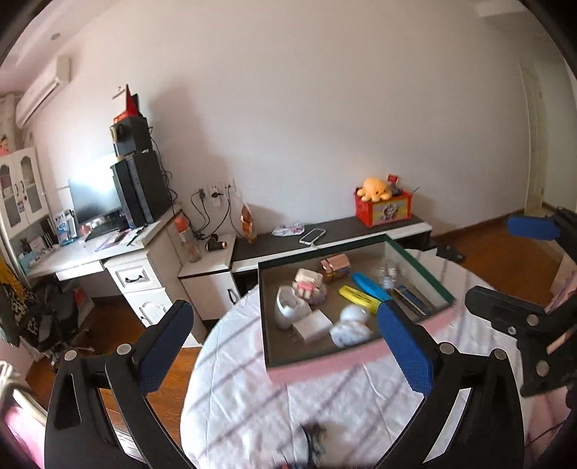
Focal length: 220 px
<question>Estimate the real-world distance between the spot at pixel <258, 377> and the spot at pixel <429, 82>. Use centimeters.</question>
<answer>189.0 centimetres</answer>
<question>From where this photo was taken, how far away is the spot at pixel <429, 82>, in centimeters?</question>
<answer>104.8 centimetres</answer>
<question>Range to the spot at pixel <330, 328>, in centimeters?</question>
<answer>30.3 centimetres</answer>
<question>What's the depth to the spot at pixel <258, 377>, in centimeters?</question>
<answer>26.2 centimetres</answer>
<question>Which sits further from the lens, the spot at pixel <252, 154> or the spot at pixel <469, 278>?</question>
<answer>the spot at pixel <252, 154></answer>
